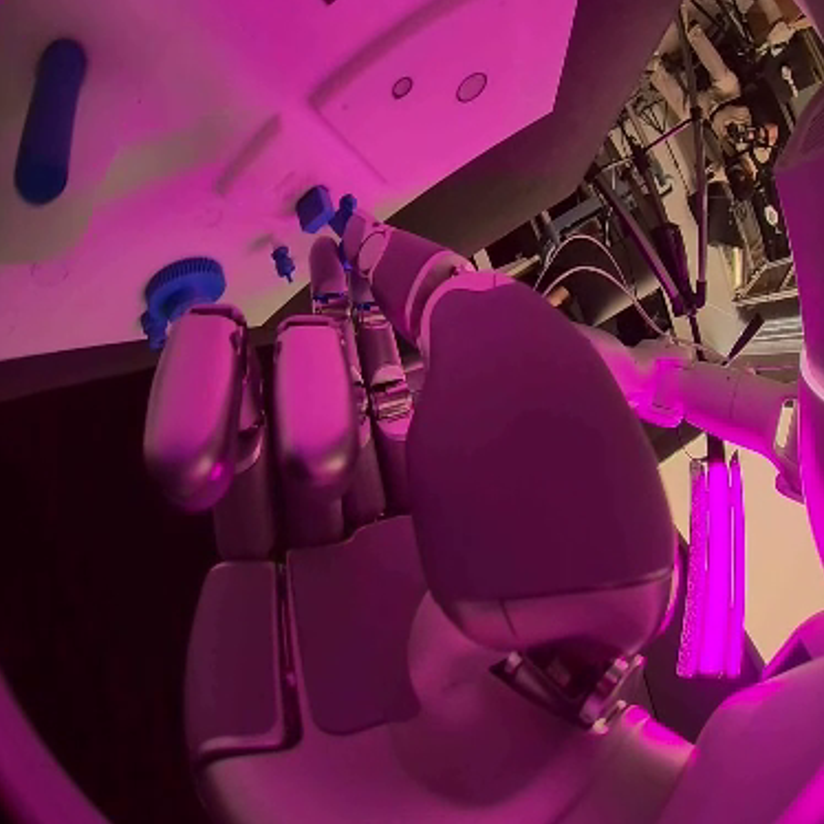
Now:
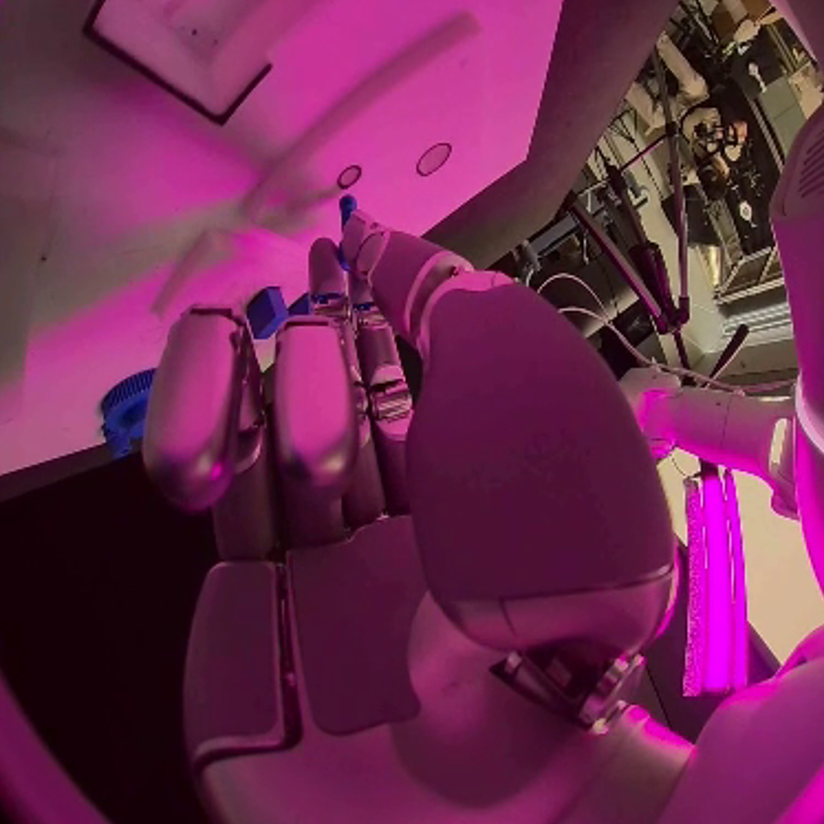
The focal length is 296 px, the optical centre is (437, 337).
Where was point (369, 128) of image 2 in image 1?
[424, 46]
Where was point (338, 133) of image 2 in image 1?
[400, 44]
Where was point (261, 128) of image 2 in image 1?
[341, 29]
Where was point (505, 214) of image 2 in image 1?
[531, 171]
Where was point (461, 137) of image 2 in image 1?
[496, 72]
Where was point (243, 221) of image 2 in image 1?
[310, 112]
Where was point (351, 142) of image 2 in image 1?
[409, 55]
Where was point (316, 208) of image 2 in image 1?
[372, 111]
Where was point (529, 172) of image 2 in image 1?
[555, 129]
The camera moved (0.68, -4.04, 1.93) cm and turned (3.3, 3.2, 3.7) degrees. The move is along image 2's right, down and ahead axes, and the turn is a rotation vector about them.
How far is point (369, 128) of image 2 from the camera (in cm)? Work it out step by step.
Match in image 1: (424, 46)
Lens distortion: too large to triangulate
Depth ≈ 10.7 cm
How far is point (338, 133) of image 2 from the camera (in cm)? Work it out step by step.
Match in image 1: (400, 44)
Lens distortion: too large to triangulate
Depth ≈ 9.9 cm
